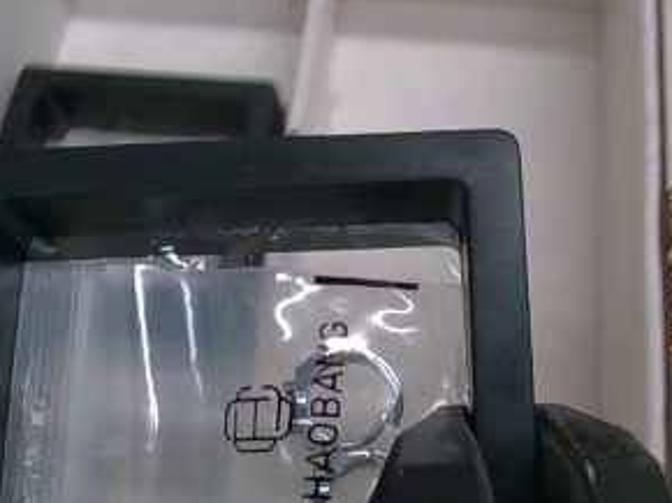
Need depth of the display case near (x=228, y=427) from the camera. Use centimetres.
10
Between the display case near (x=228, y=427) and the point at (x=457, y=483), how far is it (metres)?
0.04
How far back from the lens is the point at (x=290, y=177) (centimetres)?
10
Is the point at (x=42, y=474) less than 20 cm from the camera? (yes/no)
Yes
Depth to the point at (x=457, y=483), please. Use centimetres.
8
